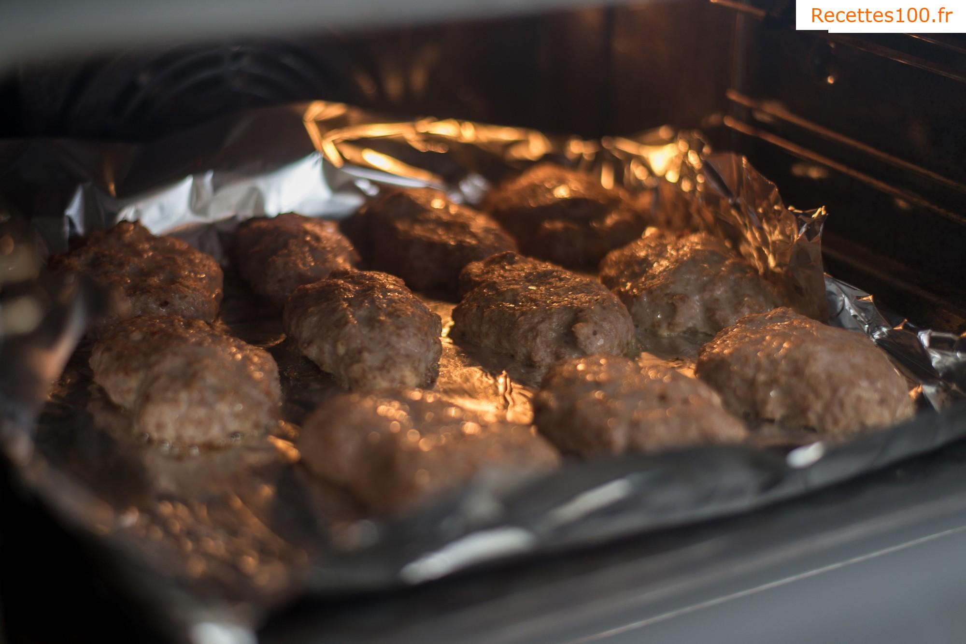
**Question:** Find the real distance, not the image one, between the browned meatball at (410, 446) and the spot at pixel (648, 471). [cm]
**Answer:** roughly 7.4 centimetres

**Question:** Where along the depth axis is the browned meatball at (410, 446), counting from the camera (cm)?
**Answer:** roughly 40.8 centimetres

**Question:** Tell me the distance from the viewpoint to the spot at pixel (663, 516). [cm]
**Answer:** roughly 39.5 centimetres

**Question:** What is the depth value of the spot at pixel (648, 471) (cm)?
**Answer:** roughly 38.5 centimetres

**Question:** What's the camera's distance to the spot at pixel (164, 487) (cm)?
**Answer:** roughly 42.6 centimetres

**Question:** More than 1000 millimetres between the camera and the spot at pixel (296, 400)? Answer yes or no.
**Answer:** no

